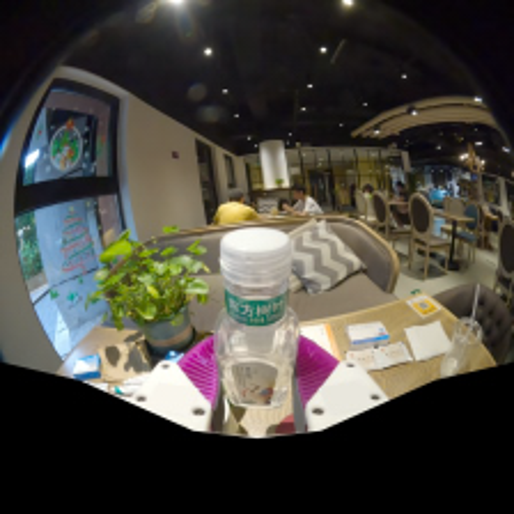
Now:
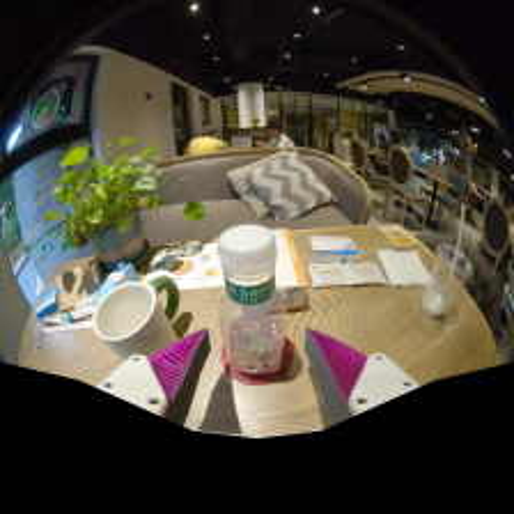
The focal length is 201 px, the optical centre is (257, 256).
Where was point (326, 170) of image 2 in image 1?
[354, 237]
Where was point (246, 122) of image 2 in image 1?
[271, 183]
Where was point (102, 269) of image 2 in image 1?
[150, 351]
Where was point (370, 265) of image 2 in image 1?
[399, 345]
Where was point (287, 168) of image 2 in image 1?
[318, 240]
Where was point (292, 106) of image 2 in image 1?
[312, 162]
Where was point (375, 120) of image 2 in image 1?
[390, 164]
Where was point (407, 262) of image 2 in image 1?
[430, 334]
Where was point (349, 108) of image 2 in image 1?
[366, 157]
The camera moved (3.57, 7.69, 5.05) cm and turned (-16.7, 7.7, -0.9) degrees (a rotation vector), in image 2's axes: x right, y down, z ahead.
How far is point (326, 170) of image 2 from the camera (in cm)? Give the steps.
Match in image 1: (354, 237)
Lens distortion: too large to triangulate
Depth ≈ 112.6 cm
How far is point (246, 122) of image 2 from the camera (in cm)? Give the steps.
Match in image 1: (271, 183)
Lens distortion: too large to triangulate
Depth ≈ 413.2 cm
